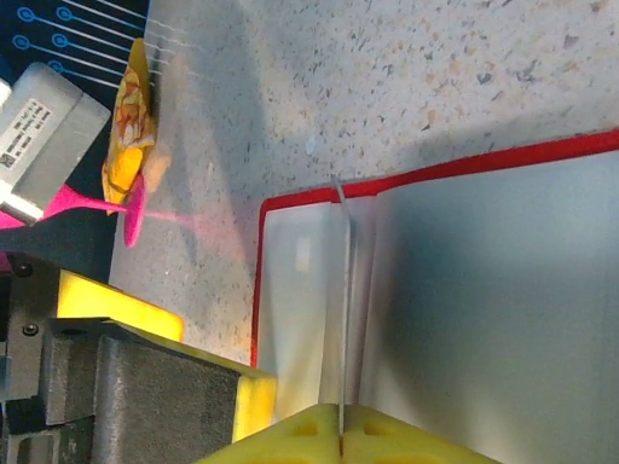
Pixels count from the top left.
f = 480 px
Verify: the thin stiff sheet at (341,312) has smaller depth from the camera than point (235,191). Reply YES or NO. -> YES
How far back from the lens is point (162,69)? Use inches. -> 18.9 in
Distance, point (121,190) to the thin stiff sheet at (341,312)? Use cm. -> 42.3 cm
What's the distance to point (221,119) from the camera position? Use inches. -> 11.2 in
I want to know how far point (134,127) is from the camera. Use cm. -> 45.1 cm
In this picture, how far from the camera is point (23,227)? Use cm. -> 58.8 cm
